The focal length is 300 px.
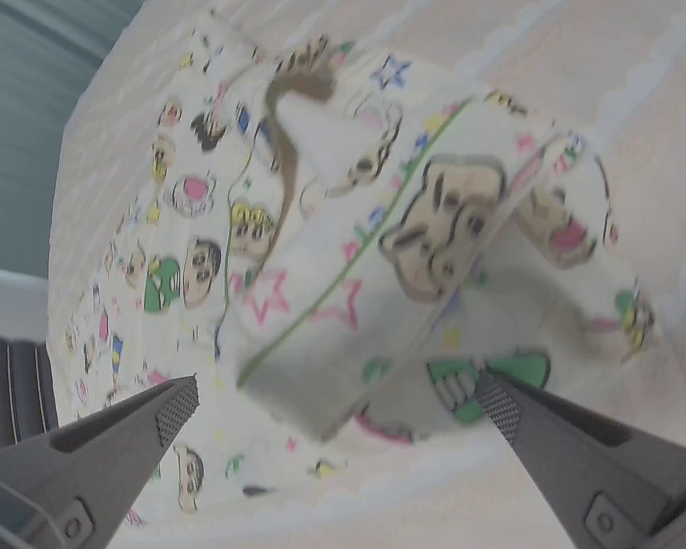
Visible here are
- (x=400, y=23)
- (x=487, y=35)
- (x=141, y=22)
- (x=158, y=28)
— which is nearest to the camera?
(x=487, y=35)

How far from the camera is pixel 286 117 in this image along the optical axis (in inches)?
5.83

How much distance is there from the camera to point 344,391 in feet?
0.36

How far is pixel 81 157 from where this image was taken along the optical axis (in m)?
0.50

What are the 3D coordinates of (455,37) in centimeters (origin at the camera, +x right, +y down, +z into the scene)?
(7.1, -14.1, 14.1)

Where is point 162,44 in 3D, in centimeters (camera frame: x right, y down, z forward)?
(-31.3, -38.7, 36.8)

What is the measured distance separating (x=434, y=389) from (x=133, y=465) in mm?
93

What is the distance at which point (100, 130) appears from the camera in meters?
0.46

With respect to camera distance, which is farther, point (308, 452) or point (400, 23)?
point (400, 23)

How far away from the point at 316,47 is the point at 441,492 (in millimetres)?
239

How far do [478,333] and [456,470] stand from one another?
0.07 m

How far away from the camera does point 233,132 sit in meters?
0.22

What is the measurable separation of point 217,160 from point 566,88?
0.25m

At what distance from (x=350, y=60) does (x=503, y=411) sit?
0.20 metres

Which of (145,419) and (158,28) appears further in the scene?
(158,28)

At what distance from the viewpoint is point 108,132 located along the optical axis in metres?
0.42

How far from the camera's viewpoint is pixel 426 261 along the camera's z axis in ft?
0.32

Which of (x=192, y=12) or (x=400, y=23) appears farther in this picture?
(x=192, y=12)

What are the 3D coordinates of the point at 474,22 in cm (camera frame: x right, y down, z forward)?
(8.4, -15.1, 13.6)

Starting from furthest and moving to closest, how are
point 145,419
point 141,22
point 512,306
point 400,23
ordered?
point 141,22, point 400,23, point 512,306, point 145,419

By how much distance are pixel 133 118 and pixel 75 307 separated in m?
0.31

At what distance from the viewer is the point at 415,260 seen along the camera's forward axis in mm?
100

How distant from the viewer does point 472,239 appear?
0.09 m
